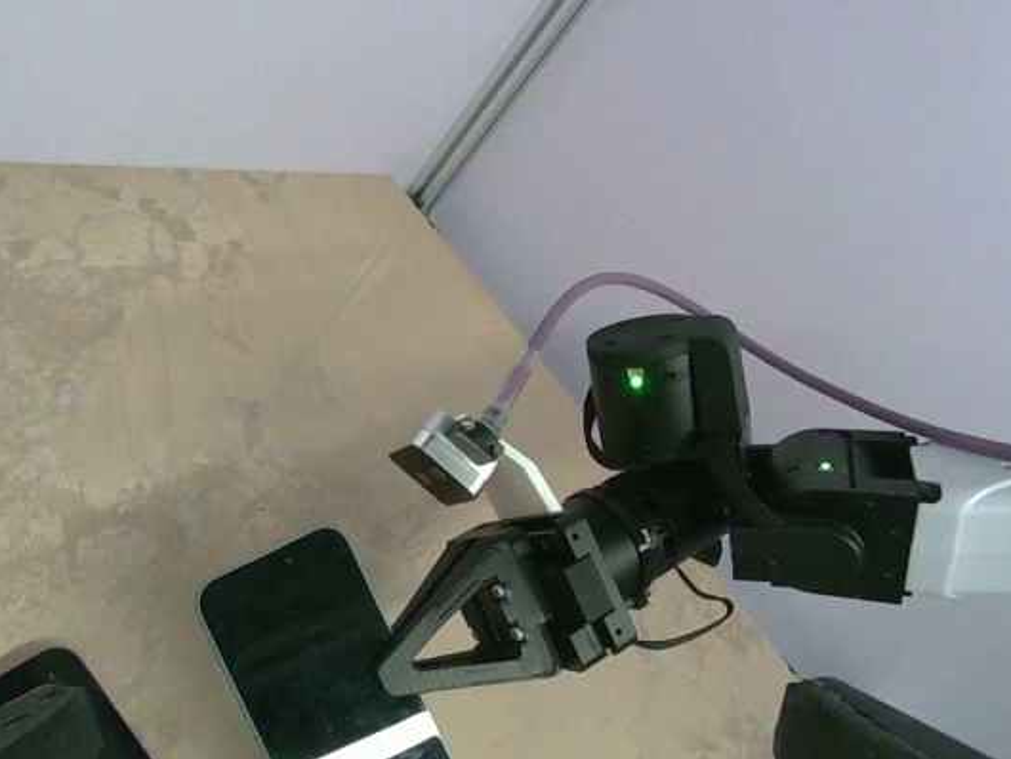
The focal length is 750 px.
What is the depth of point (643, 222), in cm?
74.7
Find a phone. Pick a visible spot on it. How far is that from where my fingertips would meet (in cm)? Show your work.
Where the fingertips would meet: pixel (434, 723), depth ≈ 9.5 cm
Phone: pixel (296, 628), depth ≈ 31.1 cm
Ahead = object depth − fingertip depth = 31.1 − 9.5 = 21.6 cm
Right of the fingertips ≈ -5.5 cm
Down from the fingertips ≈ 3.6 cm
Total distance = √(ahead² + right² + down²) = √(21.6² + (-5.5)² + 3.6²) = 22.6 cm
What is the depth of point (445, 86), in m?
0.744
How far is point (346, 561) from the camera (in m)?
0.326
